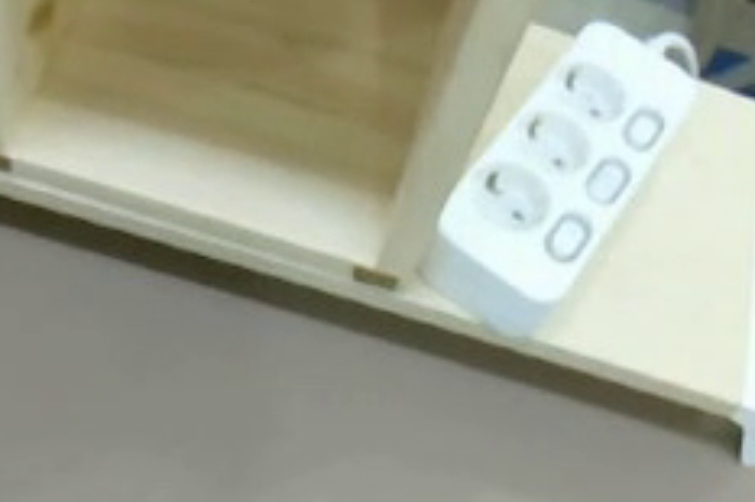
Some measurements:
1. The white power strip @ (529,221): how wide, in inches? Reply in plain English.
The span of the white power strip @ (529,221) from edge to edge is 2.8 in.
